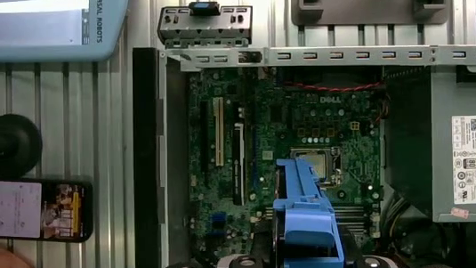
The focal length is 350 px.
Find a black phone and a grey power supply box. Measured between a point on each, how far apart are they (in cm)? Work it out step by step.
Black phone: pixel (36, 209), depth ≈ 45.5 cm
Grey power supply box: pixel (432, 170), depth ≈ 30.8 cm
Offset in the image plane ≈ 46.1 cm
Depth offset = 45.5 - 30.8 = 14.7 cm
Distance = sqrt(offset in the image plane^2 + depth offset^2) = sqrt(46.1^2 + 14.7^2) = 48.4 cm
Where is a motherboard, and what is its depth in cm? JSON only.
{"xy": [252, 118], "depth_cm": 41.6}
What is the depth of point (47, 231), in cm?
45.5
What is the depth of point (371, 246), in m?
0.445
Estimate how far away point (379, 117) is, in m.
0.447
